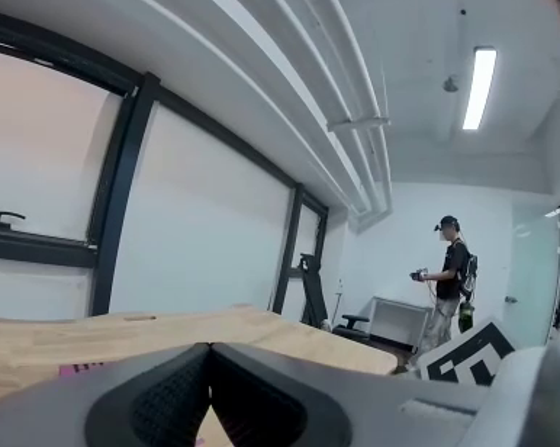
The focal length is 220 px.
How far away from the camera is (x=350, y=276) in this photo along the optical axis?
3.51 m

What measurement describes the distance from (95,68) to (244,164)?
1.14m

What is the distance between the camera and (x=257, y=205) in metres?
1.78

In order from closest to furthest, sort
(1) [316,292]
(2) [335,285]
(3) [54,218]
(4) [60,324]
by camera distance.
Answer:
(4) [60,324]
(3) [54,218]
(1) [316,292]
(2) [335,285]

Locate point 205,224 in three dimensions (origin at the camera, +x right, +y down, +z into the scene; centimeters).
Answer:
(-45.4, 0.1, 129.3)

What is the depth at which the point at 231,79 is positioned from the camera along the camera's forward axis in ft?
3.28

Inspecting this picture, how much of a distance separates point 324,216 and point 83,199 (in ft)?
9.02

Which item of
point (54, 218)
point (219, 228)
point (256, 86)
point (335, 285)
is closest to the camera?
point (54, 218)

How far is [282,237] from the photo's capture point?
85.91 inches

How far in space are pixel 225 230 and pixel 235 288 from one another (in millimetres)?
479

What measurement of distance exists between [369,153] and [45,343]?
8.955ft

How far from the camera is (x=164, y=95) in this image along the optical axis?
0.95 metres

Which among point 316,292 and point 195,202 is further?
point 316,292

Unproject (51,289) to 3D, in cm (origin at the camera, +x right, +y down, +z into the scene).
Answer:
(-90.5, 27.1, 54.7)

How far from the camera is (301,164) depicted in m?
1.88

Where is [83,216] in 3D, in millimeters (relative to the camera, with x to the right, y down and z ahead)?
(-823, -41, 686)

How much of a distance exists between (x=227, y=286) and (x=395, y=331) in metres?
2.88

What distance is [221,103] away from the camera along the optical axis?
1.12 m

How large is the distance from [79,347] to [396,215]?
3979mm

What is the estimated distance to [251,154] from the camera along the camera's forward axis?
5.322ft

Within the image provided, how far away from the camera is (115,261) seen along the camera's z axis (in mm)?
734

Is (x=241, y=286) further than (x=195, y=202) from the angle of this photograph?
Yes

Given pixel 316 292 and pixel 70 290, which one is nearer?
pixel 70 290
